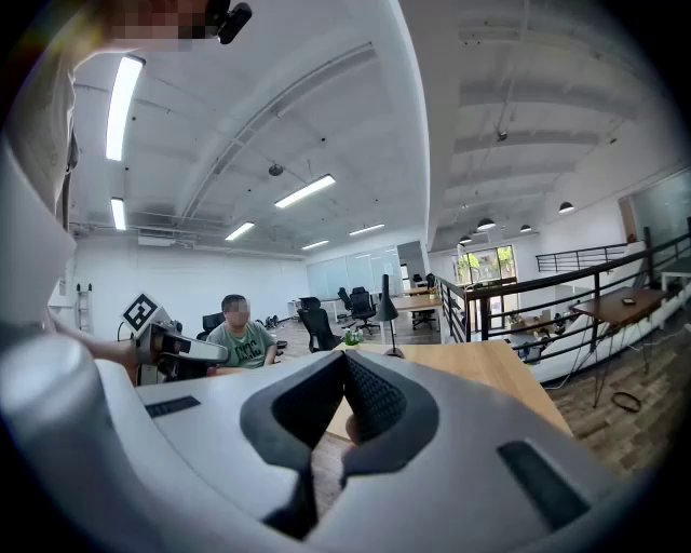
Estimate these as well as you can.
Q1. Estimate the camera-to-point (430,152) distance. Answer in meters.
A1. I'd say 1.03 m.

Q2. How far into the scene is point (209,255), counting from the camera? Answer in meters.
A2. Roughly 4.22 m.

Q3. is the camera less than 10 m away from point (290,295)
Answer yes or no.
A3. yes

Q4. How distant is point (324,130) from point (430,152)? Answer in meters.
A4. Just about 1.98 m.

